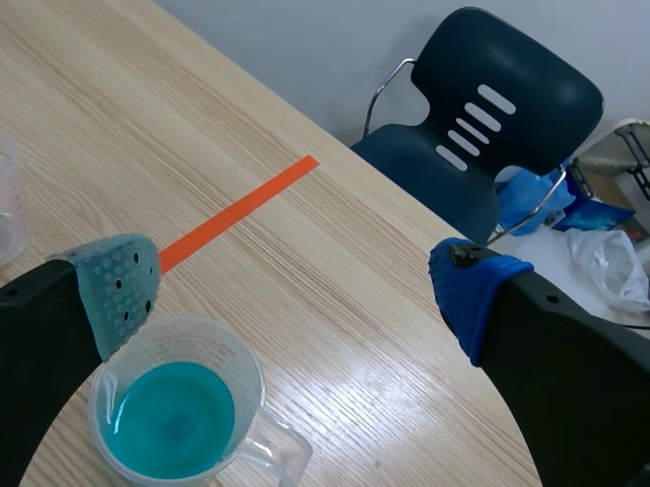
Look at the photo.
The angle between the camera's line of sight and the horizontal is 49 degrees.
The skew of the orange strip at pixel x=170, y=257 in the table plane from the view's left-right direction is 54 degrees.
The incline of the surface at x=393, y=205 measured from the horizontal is 0 degrees.
